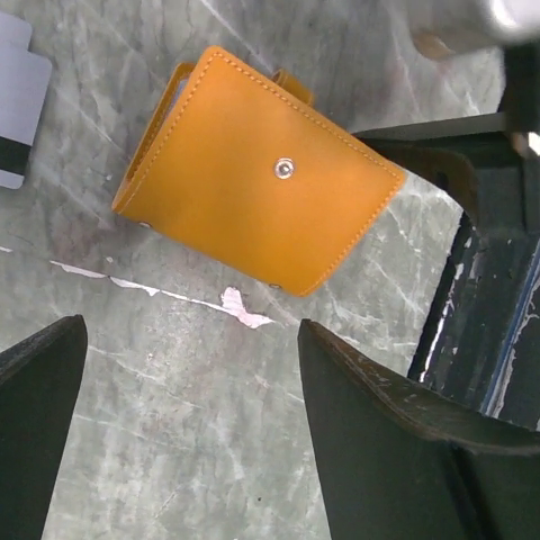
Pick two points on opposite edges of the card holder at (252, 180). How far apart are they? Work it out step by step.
True size ≈ 10.8 cm
Edges: (152, 119), (372, 223)
Size in the image = √((372 − 152)² + (223 − 119)²) = 243 px
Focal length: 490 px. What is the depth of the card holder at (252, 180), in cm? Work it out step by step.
Distance = focal length × true size / size in the image = 490 × 10.8 / 243 = 21.8 cm
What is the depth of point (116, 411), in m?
0.233
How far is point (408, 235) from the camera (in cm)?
28.0
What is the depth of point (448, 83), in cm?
27.3
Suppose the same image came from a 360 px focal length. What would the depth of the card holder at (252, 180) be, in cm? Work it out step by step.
Distance = focal length × true size / size in the image = 360 × 10.8 / 243 = 16.0 cm
